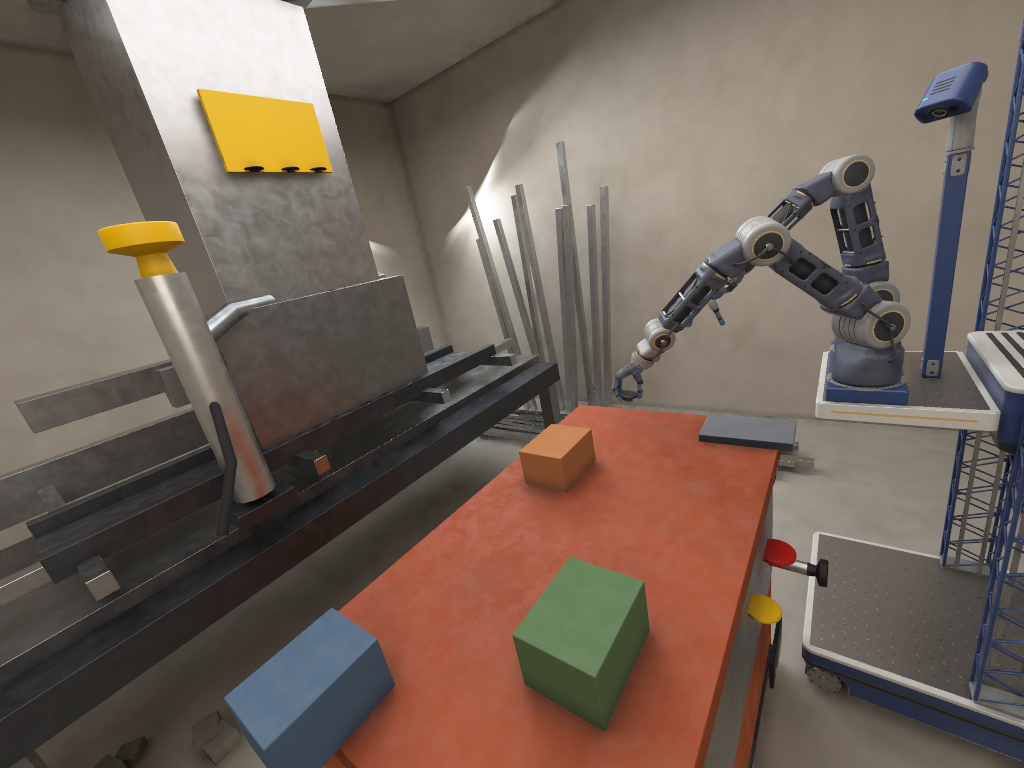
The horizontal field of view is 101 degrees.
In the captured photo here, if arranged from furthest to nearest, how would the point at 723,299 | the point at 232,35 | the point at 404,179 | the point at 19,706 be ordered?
the point at 404,179, the point at 723,299, the point at 232,35, the point at 19,706

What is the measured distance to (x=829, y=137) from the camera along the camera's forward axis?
235.4cm

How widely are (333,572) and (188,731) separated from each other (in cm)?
81.9

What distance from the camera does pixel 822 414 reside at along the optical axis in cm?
112.0

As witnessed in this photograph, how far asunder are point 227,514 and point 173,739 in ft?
4.086

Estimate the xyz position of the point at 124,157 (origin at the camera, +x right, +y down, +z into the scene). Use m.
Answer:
(-1.496, -0.874, 1.631)

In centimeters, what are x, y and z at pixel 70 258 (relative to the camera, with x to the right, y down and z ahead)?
(-255.4, -72.6, 244.3)

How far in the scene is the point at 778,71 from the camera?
2378mm

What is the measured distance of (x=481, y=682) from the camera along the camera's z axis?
0.643m

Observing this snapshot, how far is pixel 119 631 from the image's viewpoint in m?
1.178

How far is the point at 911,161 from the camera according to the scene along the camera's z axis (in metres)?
2.206

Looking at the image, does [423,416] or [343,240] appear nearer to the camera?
[343,240]

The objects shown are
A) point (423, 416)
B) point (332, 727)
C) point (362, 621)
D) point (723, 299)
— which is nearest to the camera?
point (332, 727)

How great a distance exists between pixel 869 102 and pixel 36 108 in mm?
4484

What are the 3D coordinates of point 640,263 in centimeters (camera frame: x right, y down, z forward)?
(97.8, -91.7, 321.4)

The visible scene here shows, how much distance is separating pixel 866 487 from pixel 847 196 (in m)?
1.740

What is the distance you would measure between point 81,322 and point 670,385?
12.977 feet

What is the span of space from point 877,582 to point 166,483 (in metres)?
2.587

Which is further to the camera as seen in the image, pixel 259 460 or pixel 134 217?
pixel 134 217

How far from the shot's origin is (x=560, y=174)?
3137 millimetres

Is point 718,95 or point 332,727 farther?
point 718,95

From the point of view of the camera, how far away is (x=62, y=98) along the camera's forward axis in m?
2.390

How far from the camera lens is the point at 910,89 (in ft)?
6.952
